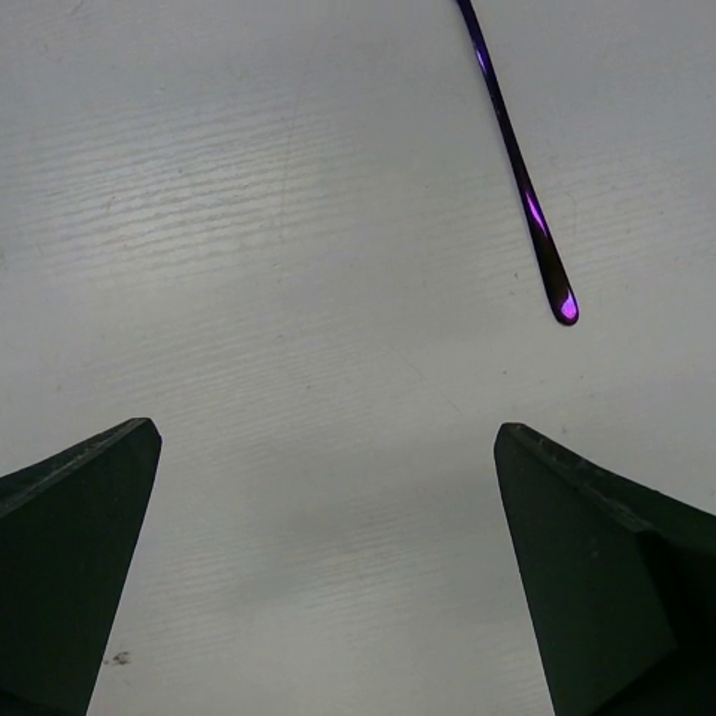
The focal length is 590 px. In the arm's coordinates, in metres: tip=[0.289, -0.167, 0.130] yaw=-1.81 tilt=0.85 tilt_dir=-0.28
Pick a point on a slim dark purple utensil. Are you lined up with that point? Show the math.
Slim dark purple utensil: pixel (564, 305)
Spot straight below the gripper: (322, 395)
Error right in the image ≈ 0.109 m
Error up in the image ≈ 0.042 m
Image right, in the arm's axes = (cos(yaw), sin(yaw)) = (cos(-1.81), sin(-1.81)) = (-0.237, -0.972)
Image up, in the arm's axes = (-sin(yaw), cos(yaw)) = (0.972, -0.237)
Move = error right × image right + error up × image up = 0.109 × (-0.237, -0.972) + 0.042 × (0.972, -0.237) = (0.015, -0.116) m
New position = tip + move = (0.289, -0.167) + (0.015, -0.116) = (0.304, -0.283) m
Distance to move = √(0.015² + (-0.116)²) = 0.117 m
Lined up (within 0.02 m)? 0.117 ≥ 0.02, so no
